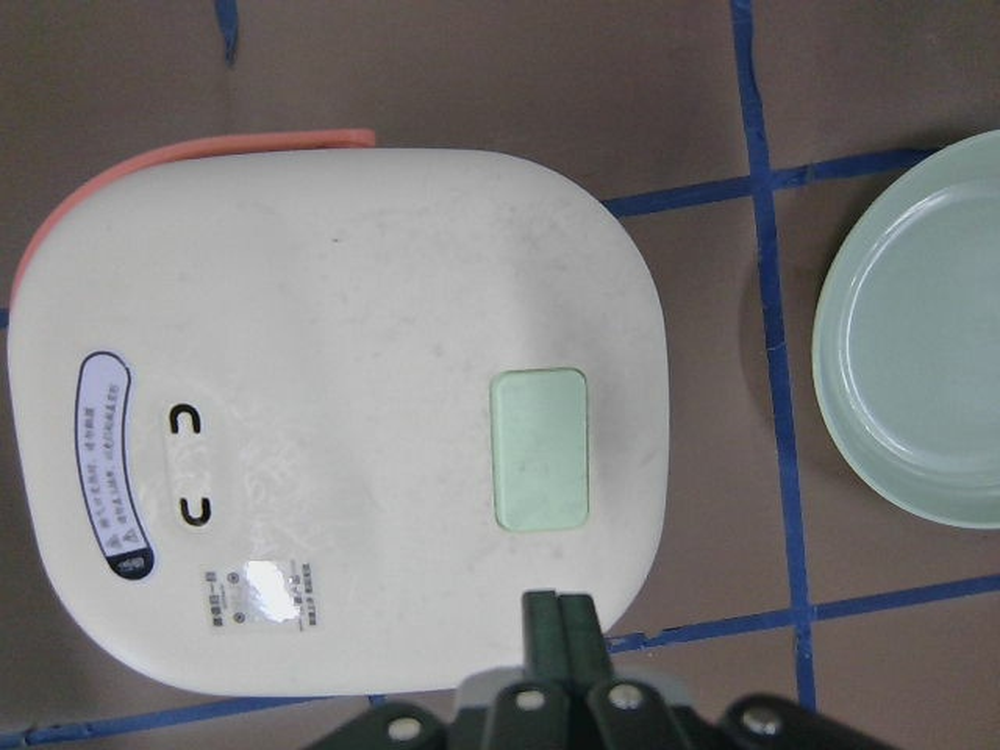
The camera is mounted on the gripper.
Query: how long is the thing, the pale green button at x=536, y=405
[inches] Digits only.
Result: 1.7
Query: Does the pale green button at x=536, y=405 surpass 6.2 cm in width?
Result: No
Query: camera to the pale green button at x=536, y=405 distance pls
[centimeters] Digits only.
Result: 19.2
